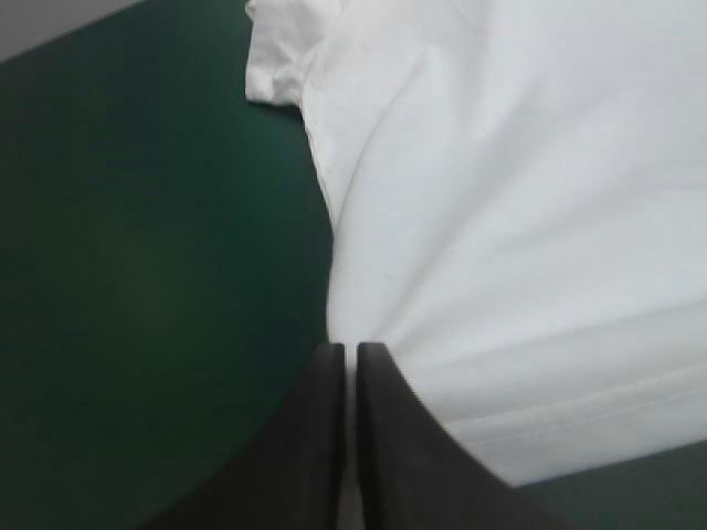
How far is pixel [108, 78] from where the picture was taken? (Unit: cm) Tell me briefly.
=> Measured from the camera, pixel [108, 78] is 51 centimeters away.
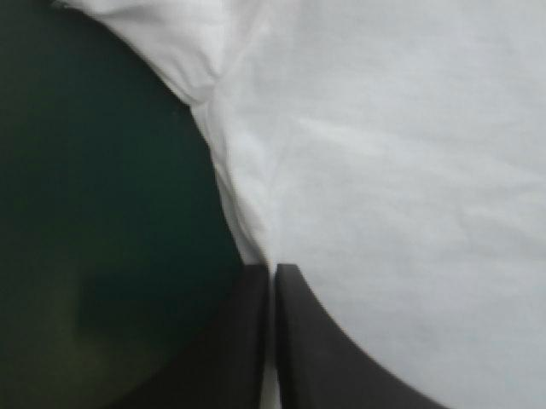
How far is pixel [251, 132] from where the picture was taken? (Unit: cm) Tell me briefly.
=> Measured from the camera, pixel [251, 132] is 12 centimeters away.
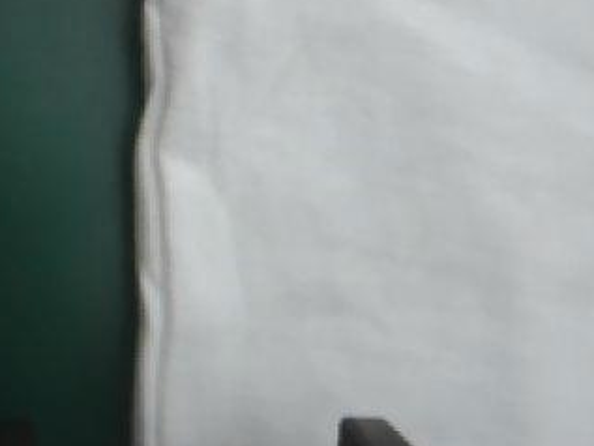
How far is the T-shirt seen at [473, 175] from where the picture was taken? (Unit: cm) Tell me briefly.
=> Measured from the camera, the T-shirt seen at [473, 175] is 14 centimeters away.
